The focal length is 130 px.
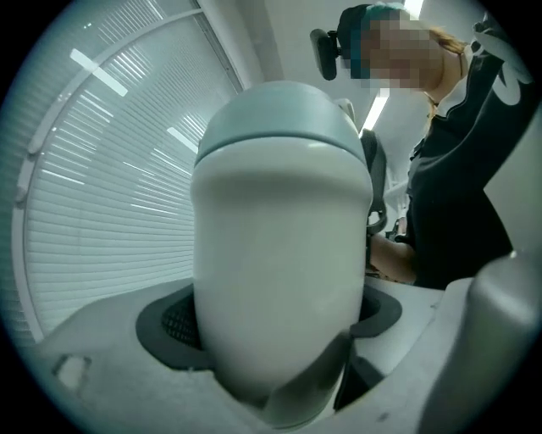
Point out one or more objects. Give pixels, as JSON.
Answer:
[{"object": "bottle", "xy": [279, 279]}]

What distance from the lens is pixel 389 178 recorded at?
245.6 cm

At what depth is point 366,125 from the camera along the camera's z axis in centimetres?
155.7

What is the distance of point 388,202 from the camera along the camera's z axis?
2.840m
